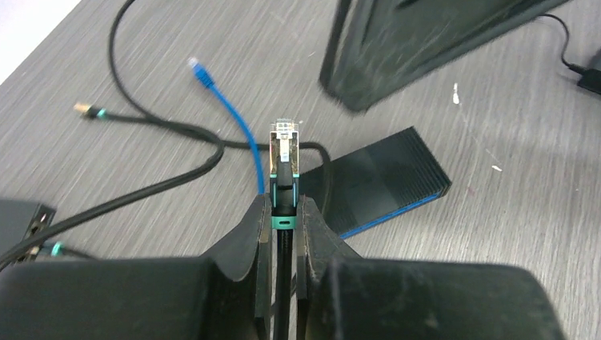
Is the surface at (283, 68) or is the surface at (561, 215) the farther one from the camera?
the surface at (283, 68)

I want to know how far the surface at (2, 241) is from the camera.
12.7 inches

Of the surface at (16, 12) and the surface at (588, 120), which one is farther from the camera?
the surface at (16, 12)

How far into the scene is the surface at (376, 71), counting from the camera?
4.3 inches

How far does the camera sit from the surface at (240, 152)?
14.3 inches

